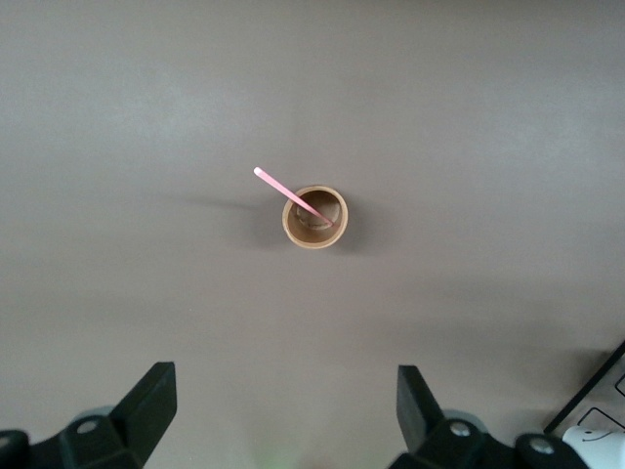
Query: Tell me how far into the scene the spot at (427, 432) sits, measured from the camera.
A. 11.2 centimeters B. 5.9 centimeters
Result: A. 11.2 centimeters
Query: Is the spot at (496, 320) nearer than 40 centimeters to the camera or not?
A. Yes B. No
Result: B. No
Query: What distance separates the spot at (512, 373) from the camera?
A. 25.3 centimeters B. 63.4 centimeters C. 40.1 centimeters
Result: B. 63.4 centimeters
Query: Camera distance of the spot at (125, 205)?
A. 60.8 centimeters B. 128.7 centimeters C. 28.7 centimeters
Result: A. 60.8 centimeters
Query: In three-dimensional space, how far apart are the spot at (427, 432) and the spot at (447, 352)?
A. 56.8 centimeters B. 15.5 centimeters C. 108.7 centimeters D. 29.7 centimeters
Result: A. 56.8 centimeters
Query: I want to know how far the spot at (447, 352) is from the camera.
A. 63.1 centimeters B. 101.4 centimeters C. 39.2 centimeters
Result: A. 63.1 centimeters
